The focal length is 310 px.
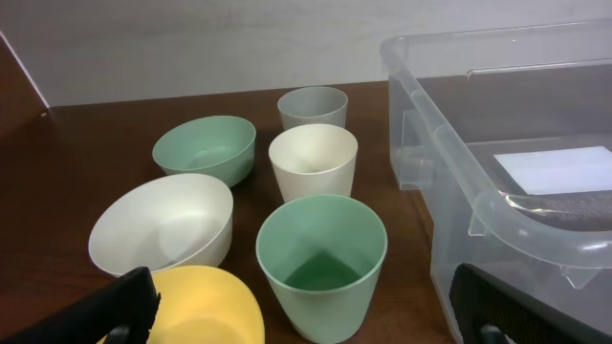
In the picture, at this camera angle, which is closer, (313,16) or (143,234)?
(143,234)

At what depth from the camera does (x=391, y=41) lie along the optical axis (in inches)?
11.34

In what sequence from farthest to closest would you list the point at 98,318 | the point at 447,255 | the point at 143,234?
the point at 143,234 > the point at 447,255 > the point at 98,318

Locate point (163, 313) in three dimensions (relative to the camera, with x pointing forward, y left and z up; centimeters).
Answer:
(22.6, 10.6, -10.3)

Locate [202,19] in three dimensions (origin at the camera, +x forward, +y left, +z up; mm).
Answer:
(527, 180, 262)

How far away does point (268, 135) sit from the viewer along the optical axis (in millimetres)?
457

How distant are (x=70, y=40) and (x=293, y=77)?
40.6 centimetres

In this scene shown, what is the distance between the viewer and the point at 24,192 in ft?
1.30

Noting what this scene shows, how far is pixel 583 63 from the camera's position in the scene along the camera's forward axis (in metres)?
0.32

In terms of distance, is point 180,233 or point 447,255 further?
point 180,233

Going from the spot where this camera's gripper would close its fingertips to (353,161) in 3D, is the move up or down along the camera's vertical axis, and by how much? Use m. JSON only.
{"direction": "up", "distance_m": 0.043}

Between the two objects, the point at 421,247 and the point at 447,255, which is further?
the point at 421,247

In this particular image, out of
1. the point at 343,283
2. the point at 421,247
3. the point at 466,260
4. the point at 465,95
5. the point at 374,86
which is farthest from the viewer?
the point at 374,86

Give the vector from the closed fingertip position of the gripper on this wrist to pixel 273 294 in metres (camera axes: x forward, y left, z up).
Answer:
(0.155, 0.027, -0.065)

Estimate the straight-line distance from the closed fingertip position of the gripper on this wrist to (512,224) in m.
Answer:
0.08

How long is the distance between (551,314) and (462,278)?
28 millimetres

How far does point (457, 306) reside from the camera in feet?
0.30

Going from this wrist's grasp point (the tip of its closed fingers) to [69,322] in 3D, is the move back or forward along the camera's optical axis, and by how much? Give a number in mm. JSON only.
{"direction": "back", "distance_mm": 33}

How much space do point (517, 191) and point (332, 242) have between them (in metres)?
0.21

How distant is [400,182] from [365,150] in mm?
82

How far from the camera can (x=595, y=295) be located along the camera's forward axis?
0.14m

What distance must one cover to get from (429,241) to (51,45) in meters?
0.70

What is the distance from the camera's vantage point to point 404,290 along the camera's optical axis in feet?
0.80

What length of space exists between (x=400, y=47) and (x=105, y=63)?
552 mm

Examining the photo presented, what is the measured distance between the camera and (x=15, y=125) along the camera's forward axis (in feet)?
1.84

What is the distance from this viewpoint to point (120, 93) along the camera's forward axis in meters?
0.61

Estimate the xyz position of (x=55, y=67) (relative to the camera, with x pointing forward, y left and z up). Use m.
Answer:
(0.581, 0.476, 0.200)
